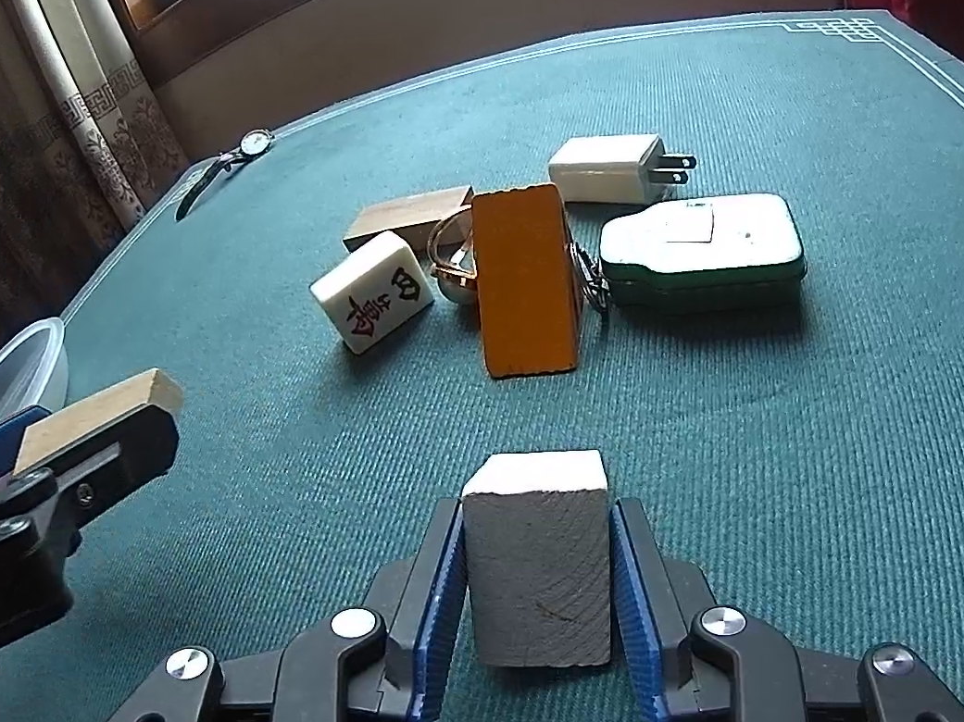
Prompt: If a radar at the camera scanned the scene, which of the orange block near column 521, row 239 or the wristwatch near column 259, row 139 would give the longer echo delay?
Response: the wristwatch

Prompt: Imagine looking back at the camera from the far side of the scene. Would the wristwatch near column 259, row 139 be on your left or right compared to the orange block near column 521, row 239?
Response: right

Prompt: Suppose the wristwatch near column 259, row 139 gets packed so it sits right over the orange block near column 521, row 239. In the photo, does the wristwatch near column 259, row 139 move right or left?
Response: right

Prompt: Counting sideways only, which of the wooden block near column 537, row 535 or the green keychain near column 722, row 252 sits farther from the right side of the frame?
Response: the wooden block

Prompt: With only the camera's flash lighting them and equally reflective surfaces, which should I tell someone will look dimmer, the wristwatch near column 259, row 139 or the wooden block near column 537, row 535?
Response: the wristwatch

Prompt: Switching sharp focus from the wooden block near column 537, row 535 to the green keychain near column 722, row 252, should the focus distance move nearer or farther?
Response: farther

